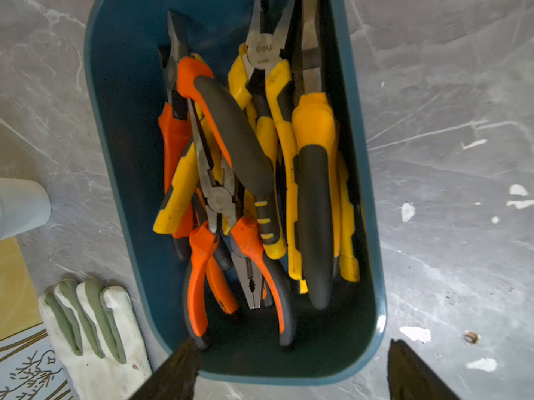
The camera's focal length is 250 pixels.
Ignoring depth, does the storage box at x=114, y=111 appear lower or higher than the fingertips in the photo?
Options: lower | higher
higher
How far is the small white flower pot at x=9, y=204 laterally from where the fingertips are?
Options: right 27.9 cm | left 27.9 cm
left 27.9 cm
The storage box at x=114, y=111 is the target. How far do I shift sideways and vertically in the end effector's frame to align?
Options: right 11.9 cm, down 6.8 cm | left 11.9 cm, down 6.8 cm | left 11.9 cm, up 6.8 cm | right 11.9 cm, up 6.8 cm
left 11.9 cm, up 6.8 cm
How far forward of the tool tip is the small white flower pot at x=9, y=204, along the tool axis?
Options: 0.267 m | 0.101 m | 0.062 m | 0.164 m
0.164 m
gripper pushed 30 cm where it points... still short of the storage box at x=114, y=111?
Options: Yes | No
No
